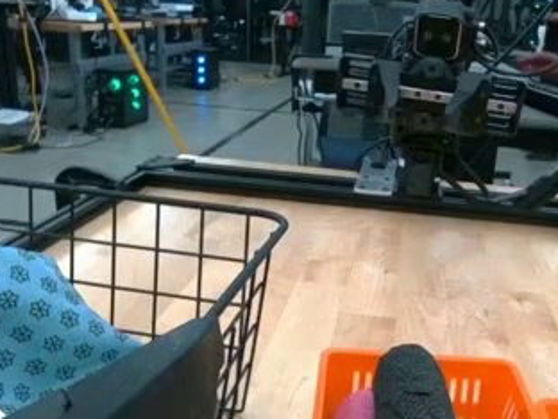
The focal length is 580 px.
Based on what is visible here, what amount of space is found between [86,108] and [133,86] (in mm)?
525

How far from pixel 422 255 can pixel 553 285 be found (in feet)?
0.442

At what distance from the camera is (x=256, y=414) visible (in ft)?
1.183

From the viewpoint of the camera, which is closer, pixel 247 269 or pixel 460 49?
pixel 247 269

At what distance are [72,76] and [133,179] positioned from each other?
4374 millimetres

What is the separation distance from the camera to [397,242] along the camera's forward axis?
0.628 metres

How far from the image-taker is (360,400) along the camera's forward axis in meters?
0.293

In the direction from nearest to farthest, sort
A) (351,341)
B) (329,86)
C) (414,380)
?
(414,380) → (351,341) → (329,86)

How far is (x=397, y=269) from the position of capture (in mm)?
566

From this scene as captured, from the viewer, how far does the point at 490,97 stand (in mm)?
546

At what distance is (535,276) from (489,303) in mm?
90

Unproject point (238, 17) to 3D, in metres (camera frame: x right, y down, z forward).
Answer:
(-0.322, -1.638, 5.114)

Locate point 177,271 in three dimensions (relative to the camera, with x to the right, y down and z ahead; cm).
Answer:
(-9.1, 5.8, 55.5)

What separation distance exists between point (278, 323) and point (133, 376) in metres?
0.392

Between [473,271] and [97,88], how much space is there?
16.084ft

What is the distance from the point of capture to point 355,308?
1.604ft

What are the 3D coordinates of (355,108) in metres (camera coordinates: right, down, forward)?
(0.079, -0.102, 0.588)

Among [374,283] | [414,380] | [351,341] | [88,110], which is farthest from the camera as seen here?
[88,110]

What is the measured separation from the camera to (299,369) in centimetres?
40.4

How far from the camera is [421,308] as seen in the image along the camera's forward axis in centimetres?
48.9

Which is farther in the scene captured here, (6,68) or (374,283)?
(6,68)

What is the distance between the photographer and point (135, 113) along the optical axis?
5.241 m

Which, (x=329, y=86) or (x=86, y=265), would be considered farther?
(x=329, y=86)
